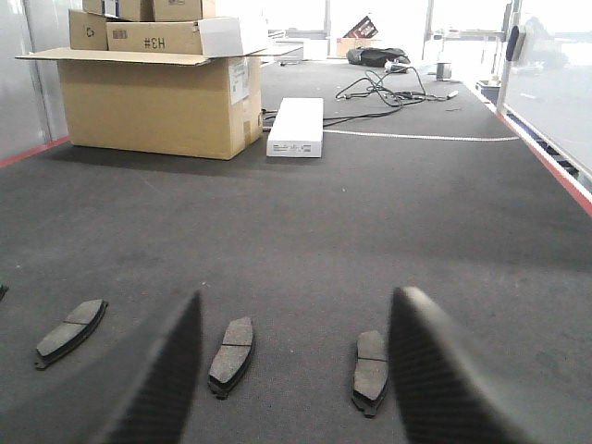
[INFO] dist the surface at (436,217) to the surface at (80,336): 0.611 m
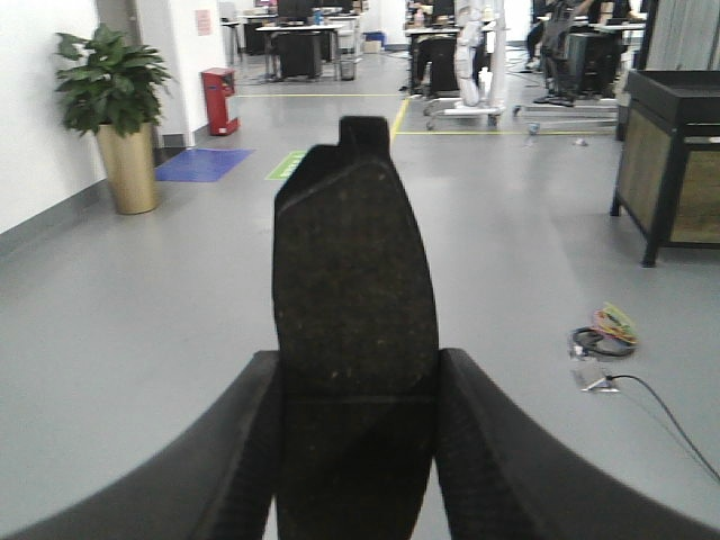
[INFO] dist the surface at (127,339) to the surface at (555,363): 1.537 m
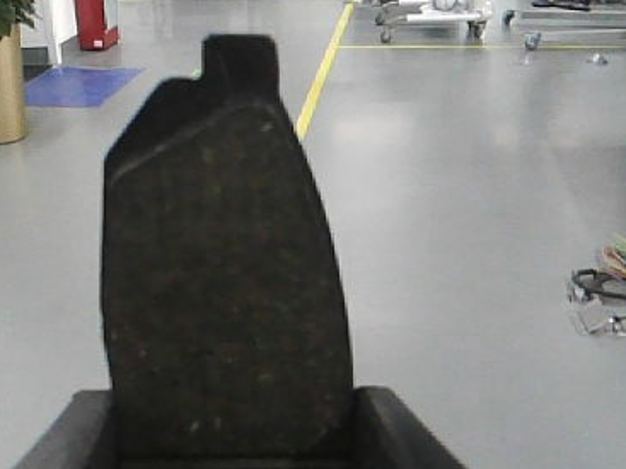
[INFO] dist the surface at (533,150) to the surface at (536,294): 1.276 m
